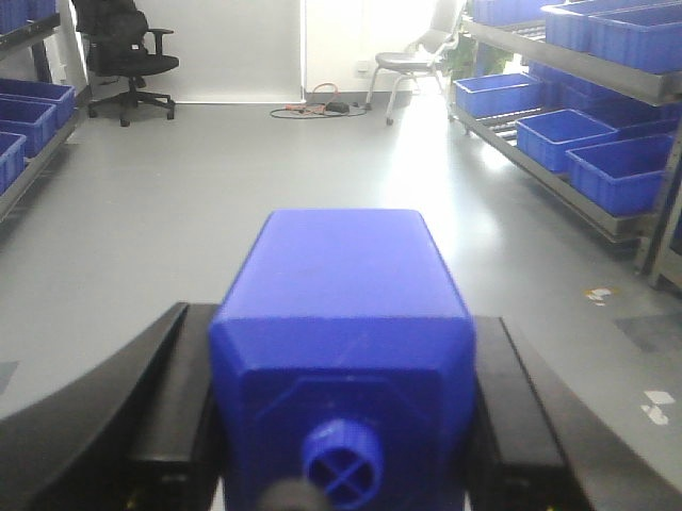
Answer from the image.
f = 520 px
distance from camera to the squat blue block located at (341,289): 0.09 m.
distance from camera to the spot at (117,225): 2.39 m.
camera-to-spot at (534,278) distance: 2.02 m.
the spot at (652,384) distance from viewpoint: 1.51 m.
